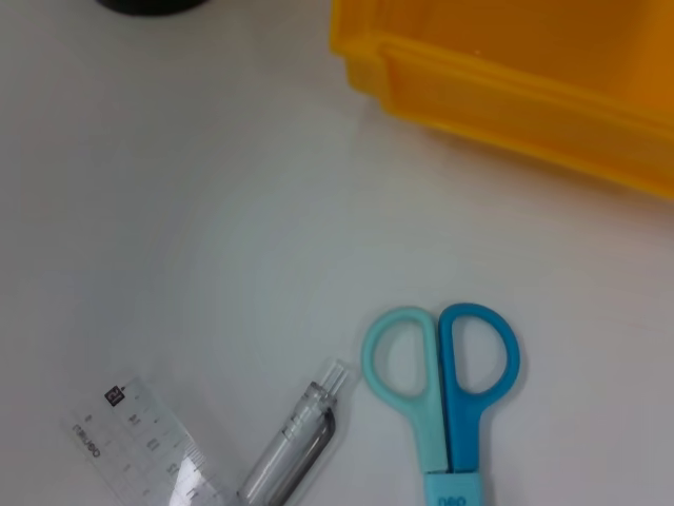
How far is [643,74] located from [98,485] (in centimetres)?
24.3

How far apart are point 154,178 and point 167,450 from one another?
0.100m

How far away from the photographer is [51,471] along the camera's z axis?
221 millimetres

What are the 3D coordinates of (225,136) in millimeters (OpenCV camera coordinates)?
(-46, -46, 247)

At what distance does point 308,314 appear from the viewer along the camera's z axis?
0.745 ft

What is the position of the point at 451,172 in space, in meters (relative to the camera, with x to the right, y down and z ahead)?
(0.040, -0.030, 0.236)

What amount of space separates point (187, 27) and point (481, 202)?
137mm

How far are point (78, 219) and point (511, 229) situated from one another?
16.1 centimetres

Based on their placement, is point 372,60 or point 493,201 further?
point 493,201

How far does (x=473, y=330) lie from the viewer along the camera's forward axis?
222 millimetres

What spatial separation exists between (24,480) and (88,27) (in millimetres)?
176

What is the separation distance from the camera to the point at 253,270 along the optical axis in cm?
23.3

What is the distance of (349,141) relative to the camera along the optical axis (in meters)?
0.242

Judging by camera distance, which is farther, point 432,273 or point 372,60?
point 432,273

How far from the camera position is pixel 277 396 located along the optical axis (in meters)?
0.221

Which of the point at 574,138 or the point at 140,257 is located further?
the point at 140,257

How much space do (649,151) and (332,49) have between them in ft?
0.311

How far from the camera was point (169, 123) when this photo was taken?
250 mm

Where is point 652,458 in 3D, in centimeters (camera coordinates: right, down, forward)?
(9.9, 6.6, 20.8)

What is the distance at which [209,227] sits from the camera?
0.238 meters

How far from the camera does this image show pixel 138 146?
0.249m
